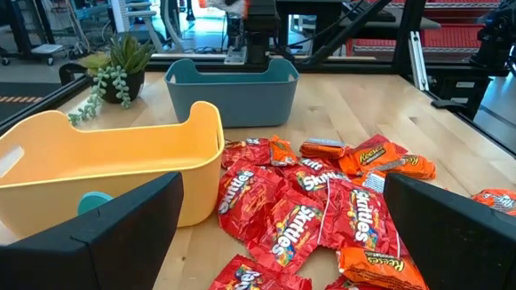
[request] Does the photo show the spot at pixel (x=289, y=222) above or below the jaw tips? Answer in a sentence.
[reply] The spot at pixel (x=289, y=222) appears below the jaw tips in the photo.
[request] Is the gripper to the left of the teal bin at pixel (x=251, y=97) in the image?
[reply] nope
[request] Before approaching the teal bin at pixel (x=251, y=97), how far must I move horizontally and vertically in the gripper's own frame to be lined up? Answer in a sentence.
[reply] The alignment correction needed for the teal bin at pixel (x=251, y=97) in the gripper's own frame is 2.7 centimeters left and 3.6 centimeters down.
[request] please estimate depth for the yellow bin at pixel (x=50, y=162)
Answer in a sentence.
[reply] The camera is 32.0 centimeters from the yellow bin at pixel (x=50, y=162).
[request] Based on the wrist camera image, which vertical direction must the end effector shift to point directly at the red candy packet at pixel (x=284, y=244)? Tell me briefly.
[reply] Down, in the image.
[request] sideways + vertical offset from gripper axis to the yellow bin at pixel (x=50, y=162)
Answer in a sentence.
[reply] Aligning the claw with the yellow bin at pixel (x=50, y=162) in the tool frame takes 25.0 centimeters left and 8.3 centimeters down.
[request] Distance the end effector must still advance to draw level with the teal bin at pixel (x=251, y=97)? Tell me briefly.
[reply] Approximately 32.1 centimeters.
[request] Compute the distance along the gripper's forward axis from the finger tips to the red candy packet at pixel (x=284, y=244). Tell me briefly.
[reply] Estimated 10.7 centimeters.
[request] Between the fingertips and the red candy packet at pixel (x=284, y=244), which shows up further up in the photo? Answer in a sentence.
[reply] In the photo, the fingertips appear further up.
